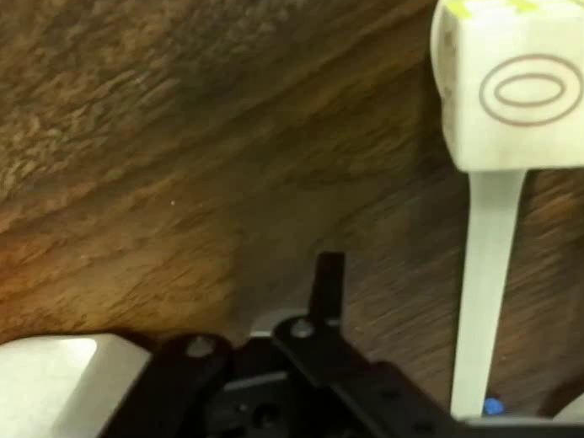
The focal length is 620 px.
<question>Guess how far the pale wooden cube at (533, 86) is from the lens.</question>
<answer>111 millimeters</answer>
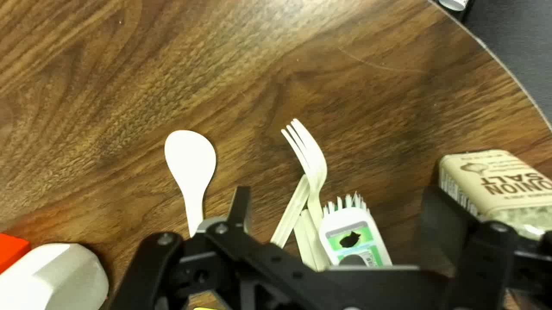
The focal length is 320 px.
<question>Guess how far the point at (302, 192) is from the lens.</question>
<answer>230 millimeters</answer>
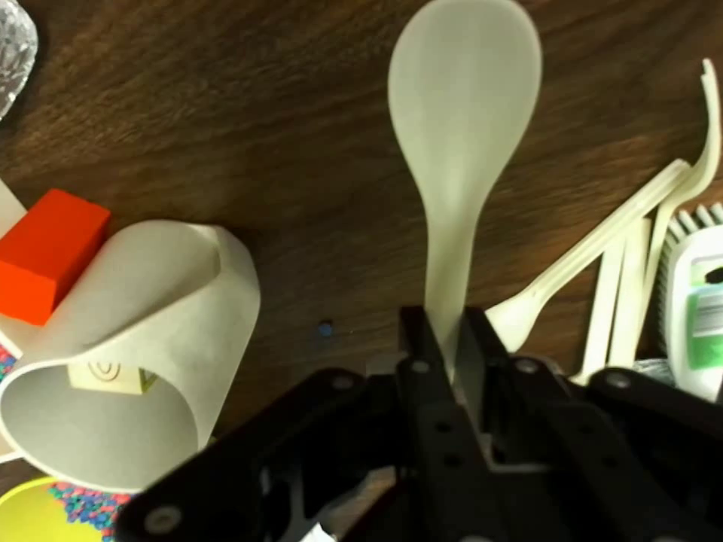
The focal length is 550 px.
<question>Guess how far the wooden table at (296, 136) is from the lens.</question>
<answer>245 millimeters</answer>
